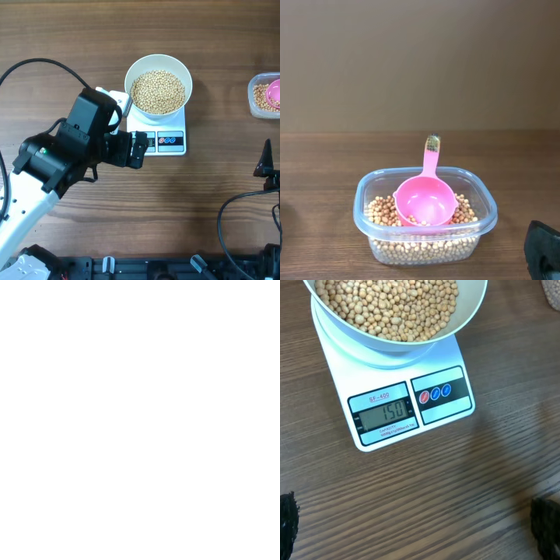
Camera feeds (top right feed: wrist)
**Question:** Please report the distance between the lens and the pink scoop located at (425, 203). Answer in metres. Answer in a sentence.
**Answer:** Relative to the camera, the pink scoop located at (425, 203) sits at a depth of 0.334m.

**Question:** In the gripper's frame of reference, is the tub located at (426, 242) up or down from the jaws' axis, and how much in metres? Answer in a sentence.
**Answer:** In the wrist view, the vertical jog that puts the tool tip in line with the tub located at (426, 242) is 0.140m down.

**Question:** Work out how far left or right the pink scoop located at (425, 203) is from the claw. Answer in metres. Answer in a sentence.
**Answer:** Measured left/right from the fingertips, the pink scoop located at (425, 203) sits 0.026m right.

